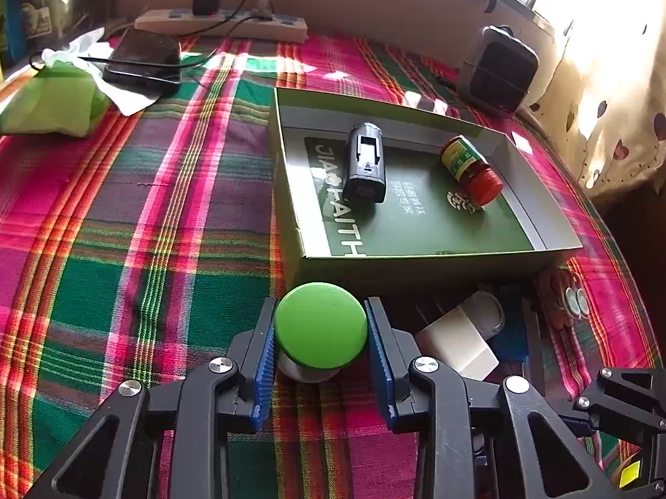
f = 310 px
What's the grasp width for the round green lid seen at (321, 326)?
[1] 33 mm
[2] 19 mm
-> 1
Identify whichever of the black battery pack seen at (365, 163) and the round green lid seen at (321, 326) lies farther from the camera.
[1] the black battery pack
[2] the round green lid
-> 1
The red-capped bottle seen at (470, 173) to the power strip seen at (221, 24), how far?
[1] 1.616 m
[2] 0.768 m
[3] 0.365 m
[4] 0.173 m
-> 3
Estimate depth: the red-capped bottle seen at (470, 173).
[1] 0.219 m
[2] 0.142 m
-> 1
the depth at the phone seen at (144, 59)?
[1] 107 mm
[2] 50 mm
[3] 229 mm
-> 3
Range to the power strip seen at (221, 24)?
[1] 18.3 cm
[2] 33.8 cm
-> 2
